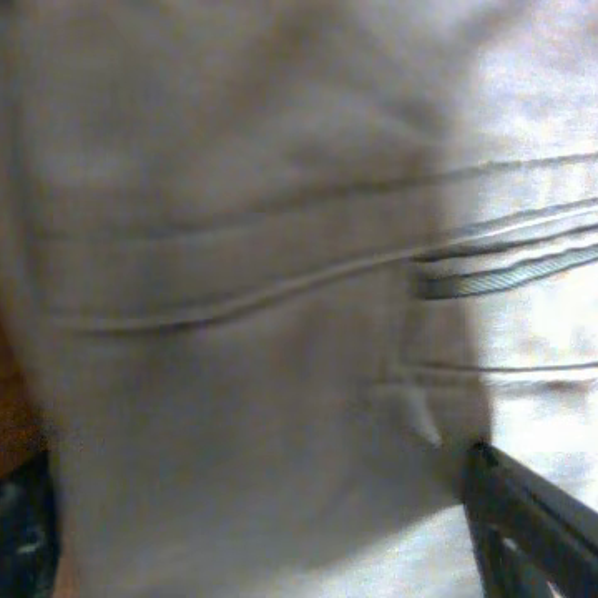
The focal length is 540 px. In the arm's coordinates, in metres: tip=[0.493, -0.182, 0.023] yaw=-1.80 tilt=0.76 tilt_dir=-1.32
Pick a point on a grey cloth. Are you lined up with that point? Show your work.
Grey cloth: at (386, 231)
Where the gripper would land if lowered straight down: (259, 494)
Gap right in the image ≈ 0.022 m
Gap up in the image ≈ 0.047 m
Image right, in the arm's axes = (cos(yaw), sin(yaw)) = (cos(-1.80), sin(-1.80)) = (-0.227, -0.974)
Image up, in the arm's axes = (-sin(yaw), cos(yaw)) = (0.974, -0.227)
Move = gap right * image right + gap up * image up = 0.022 * (-0.227, -0.974) + 0.047 * (0.974, -0.227) = (0.041, -0.032) m
New position = tip + move = (0.493, -0.182) + (0.041, -0.032) = (0.534, -0.214) m
Length of the move = sqrt(0.041^2 + (-0.032)^2) = 0.052 m
Lined up (within 0.02 m)? 0.052 >= 0.02, so no
